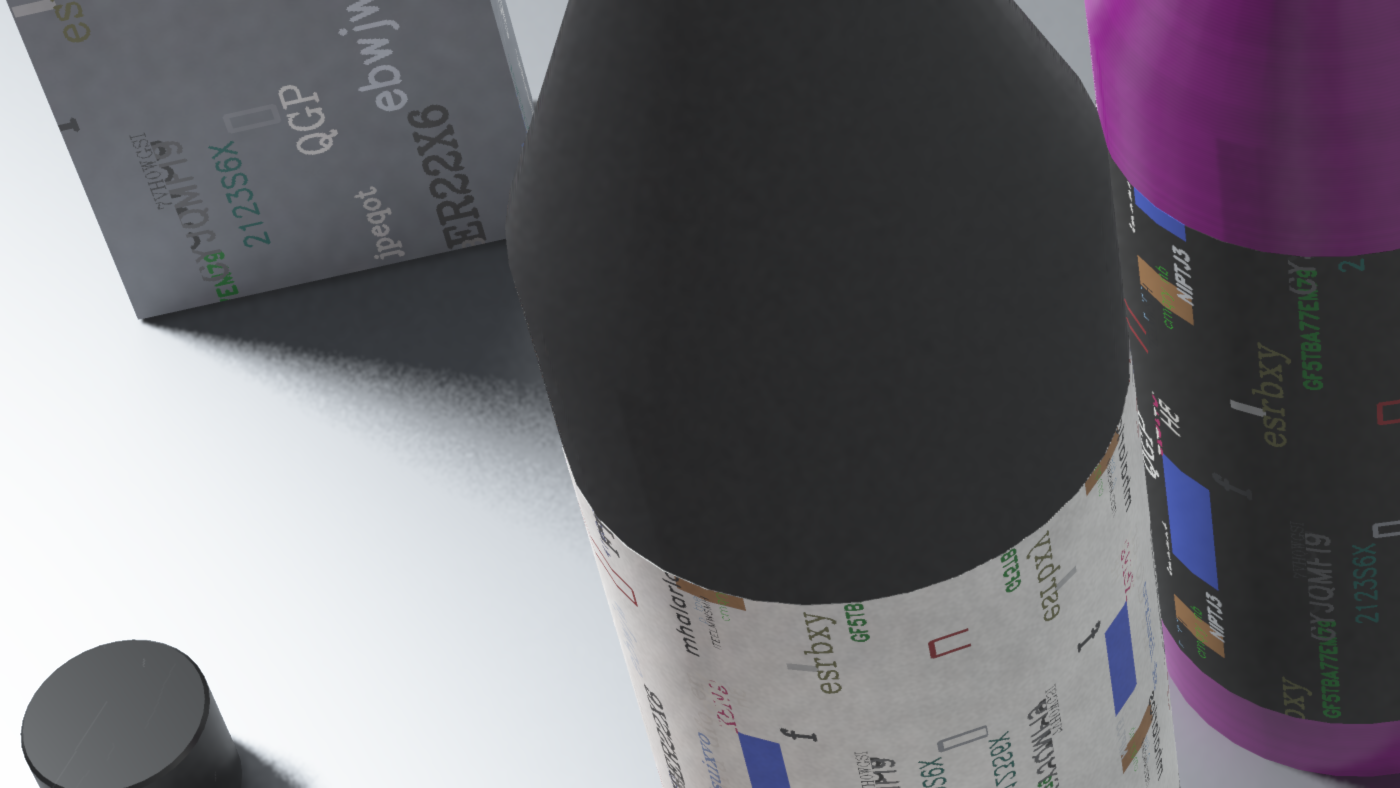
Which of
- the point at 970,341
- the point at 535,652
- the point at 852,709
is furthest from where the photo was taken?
the point at 535,652

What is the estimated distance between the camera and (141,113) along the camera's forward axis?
68.6 centimetres

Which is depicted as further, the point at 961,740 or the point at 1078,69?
the point at 1078,69

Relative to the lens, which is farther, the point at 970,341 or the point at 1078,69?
the point at 1078,69

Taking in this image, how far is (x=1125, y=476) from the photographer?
48.0cm

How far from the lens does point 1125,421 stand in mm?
475

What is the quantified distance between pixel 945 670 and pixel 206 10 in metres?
0.25

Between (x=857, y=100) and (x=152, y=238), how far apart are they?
31.7 centimetres

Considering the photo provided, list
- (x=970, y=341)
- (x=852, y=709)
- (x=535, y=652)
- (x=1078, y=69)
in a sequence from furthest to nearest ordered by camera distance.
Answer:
(x=1078, y=69) → (x=535, y=652) → (x=852, y=709) → (x=970, y=341)

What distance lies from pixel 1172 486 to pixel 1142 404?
0.01 meters

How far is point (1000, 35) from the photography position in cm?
43.4

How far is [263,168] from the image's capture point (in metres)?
0.70

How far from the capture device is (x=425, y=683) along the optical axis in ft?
2.15

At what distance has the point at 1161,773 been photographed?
0.53 meters

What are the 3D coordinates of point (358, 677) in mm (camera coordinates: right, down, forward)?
(-61, 51, 658)

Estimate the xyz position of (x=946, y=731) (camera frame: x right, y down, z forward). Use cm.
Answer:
(3.2, 4.4, 48.2)

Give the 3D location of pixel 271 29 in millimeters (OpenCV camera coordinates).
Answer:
(-79, -67, 675)

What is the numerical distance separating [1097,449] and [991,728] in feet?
0.14

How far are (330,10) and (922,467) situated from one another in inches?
10.30

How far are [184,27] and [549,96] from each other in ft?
0.80

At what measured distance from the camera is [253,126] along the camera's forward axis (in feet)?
2.27

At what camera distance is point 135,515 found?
69.2 centimetres
